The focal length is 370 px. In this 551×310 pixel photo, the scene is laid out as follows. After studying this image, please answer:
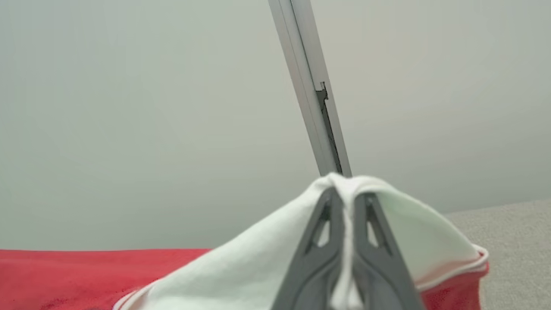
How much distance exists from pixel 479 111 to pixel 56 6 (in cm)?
80.3

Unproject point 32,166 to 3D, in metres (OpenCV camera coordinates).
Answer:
(-0.547, 0.028, 0.957)

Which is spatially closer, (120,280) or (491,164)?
(120,280)

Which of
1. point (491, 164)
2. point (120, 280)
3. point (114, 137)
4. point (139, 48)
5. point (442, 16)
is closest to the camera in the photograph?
point (120, 280)

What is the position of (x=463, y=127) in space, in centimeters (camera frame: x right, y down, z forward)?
(34.7, -5.4, 64.2)

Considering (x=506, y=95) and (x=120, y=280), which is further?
(x=506, y=95)

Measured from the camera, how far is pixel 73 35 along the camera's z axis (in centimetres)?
79.1

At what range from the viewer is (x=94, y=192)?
940mm

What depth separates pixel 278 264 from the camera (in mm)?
120

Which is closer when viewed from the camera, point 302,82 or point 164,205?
point 302,82

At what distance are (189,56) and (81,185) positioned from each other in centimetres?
43.0

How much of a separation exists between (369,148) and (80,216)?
71.9 cm

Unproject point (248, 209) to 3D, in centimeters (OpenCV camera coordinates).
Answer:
(-5.6, 12.1, 84.3)

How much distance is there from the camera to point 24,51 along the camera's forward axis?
0.836m

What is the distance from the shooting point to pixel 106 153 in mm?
884

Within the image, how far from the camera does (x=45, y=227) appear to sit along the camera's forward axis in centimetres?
103.5

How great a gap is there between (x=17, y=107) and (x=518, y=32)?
3.285 feet

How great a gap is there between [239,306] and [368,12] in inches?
23.54

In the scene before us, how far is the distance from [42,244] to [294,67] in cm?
83.3

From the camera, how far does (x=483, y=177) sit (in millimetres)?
667

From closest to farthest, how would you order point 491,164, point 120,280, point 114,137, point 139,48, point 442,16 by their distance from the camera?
point 120,280 → point 442,16 → point 491,164 → point 139,48 → point 114,137

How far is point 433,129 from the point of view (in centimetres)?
66.1

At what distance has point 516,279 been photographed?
0.303 m
